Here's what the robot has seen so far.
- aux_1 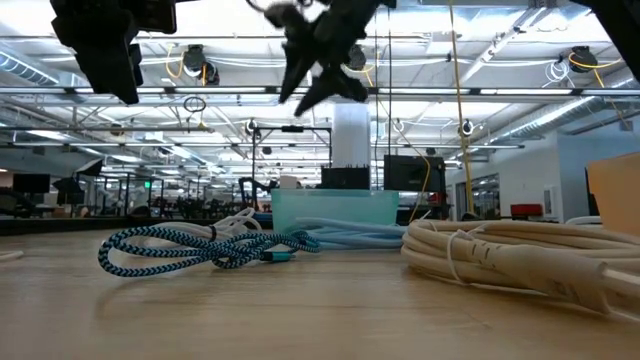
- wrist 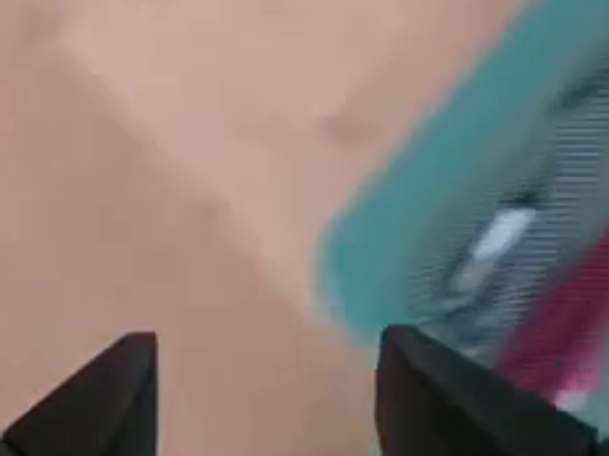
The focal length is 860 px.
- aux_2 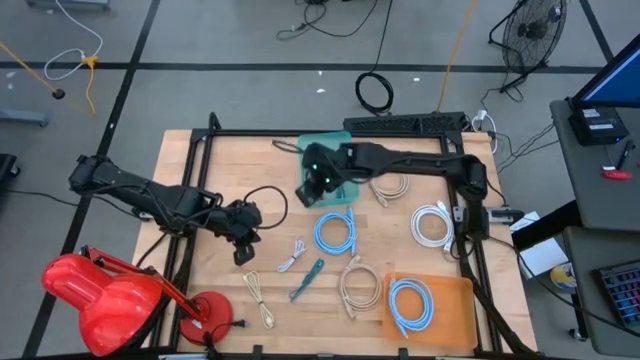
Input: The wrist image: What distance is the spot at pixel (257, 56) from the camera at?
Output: Estimated at 284 mm.
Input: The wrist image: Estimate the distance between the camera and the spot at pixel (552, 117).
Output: That's 265 mm.
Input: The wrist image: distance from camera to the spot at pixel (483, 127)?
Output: Its depth is about 268 mm.
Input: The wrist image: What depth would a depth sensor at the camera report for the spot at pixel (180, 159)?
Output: I'd estimate 287 mm.
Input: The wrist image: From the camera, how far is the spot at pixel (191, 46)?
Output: That's 288 mm.
